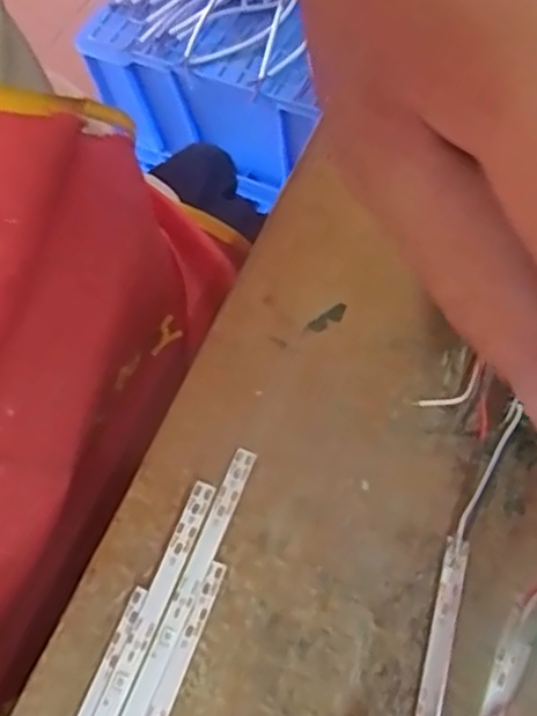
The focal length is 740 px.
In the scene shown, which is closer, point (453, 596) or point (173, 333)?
point (453, 596)

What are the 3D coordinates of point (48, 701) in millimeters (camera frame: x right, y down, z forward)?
(-56, 88, 211)

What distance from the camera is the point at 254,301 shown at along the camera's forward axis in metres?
0.25

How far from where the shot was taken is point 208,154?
46.3cm

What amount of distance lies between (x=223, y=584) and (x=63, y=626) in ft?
0.15

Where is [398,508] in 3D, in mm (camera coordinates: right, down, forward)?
(39, 42, 215)

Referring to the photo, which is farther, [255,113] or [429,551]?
[255,113]

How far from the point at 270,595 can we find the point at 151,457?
2.10 inches

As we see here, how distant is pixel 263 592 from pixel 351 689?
3.4cm

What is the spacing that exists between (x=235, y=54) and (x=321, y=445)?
56.2cm

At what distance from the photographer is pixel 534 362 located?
11.4 cm

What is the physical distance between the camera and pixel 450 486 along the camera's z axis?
21.5cm

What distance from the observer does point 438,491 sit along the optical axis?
21.5cm

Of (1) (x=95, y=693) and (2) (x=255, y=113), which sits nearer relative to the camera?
(1) (x=95, y=693)

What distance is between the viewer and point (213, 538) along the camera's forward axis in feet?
0.71

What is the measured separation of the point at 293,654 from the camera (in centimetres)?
20.6

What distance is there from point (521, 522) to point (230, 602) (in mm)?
84

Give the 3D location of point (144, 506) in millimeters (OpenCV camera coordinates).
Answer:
(-35, 42, 227)

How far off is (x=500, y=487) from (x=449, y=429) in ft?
0.07

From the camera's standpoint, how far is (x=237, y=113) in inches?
27.38

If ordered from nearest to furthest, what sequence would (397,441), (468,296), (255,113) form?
(468,296) → (397,441) → (255,113)

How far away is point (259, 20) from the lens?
715 millimetres

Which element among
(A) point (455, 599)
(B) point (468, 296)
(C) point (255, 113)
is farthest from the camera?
(C) point (255, 113)
